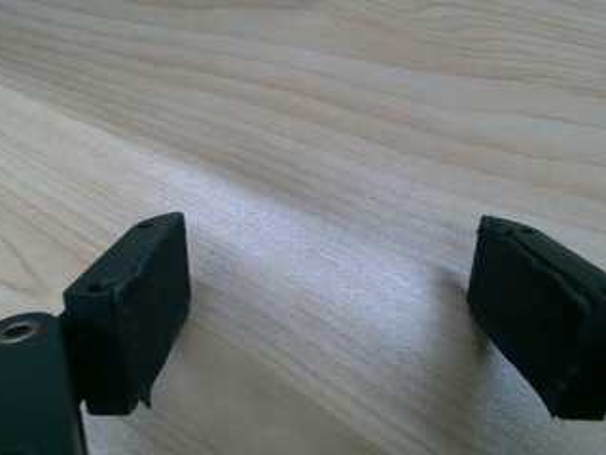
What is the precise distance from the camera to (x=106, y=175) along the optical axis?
0.397 ft

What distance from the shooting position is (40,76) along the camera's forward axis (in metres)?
0.140

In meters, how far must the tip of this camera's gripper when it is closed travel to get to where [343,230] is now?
0.007

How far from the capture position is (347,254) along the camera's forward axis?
11.0cm

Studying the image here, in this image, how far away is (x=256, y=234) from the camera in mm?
113

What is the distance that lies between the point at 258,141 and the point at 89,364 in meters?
0.083

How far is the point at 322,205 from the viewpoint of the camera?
117 millimetres

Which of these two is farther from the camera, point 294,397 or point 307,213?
point 307,213

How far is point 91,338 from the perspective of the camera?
6.2 centimetres

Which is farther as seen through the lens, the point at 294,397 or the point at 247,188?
the point at 247,188

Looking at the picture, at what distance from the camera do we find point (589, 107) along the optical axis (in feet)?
0.448

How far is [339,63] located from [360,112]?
0.024m

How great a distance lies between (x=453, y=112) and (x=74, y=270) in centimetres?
12.2

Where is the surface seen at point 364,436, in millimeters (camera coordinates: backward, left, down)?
(-90, -13, 46)

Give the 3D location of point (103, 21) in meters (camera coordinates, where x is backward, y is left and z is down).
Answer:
(-0.153, 0.076, -0.078)

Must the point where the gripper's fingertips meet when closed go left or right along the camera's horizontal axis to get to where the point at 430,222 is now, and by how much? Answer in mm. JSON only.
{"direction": "right", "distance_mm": 29}

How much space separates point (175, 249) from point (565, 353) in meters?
0.072

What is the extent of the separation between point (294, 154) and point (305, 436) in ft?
0.252

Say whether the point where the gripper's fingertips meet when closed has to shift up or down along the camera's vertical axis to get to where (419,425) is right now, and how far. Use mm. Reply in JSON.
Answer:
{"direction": "down", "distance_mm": 37}

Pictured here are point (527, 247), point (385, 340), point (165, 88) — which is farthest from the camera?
point (165, 88)

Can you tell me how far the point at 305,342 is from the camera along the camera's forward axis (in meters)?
0.099

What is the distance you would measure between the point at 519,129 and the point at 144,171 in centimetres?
11.7

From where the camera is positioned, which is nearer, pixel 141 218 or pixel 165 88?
pixel 141 218

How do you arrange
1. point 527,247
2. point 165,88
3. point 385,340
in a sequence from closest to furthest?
1. point 527,247
2. point 385,340
3. point 165,88

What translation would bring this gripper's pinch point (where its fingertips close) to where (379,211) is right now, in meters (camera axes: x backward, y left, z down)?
(-0.004, -0.015, -0.011)

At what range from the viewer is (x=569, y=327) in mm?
64

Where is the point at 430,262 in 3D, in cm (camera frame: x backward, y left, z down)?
(-11.0, -3.4, 0.9)
